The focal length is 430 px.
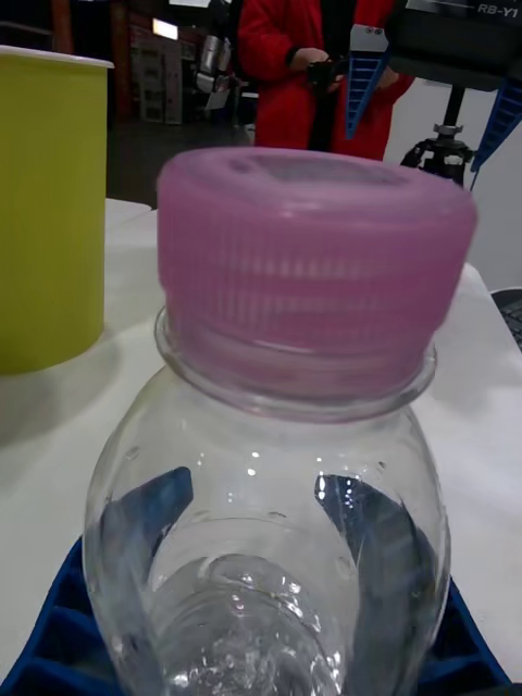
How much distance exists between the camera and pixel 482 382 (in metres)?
0.412

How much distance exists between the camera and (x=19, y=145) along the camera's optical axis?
267mm

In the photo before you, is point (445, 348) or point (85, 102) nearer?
point (85, 102)

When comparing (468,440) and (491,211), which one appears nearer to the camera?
(468,440)

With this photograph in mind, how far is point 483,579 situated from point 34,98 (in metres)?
0.387

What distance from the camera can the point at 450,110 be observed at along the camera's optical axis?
100.4 centimetres

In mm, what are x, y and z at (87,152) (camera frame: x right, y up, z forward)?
(-126, 144, 310)

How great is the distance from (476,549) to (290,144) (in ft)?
4.486

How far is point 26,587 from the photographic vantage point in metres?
0.211

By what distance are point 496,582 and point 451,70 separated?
1.314 ft

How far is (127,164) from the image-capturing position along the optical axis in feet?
11.042

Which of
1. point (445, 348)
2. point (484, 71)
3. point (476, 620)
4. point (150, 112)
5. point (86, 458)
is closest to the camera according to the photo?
point (476, 620)

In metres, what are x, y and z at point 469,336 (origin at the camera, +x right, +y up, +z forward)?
(0.242, 0.016, 0.491)

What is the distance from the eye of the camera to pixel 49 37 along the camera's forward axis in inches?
145.66

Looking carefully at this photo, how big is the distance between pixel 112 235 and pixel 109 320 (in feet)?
0.930

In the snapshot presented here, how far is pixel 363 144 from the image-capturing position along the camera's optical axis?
4.413 feet

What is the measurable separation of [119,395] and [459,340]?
36.9cm

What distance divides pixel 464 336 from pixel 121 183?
300.0 cm

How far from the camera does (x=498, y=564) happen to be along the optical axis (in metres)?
0.247

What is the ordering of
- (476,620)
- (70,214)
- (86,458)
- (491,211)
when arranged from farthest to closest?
(491,211)
(70,214)
(86,458)
(476,620)

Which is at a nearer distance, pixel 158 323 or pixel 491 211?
pixel 158 323

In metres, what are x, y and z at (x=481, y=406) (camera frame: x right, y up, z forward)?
(0.197, -0.050, 0.379)

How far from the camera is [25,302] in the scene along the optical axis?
0.327 meters
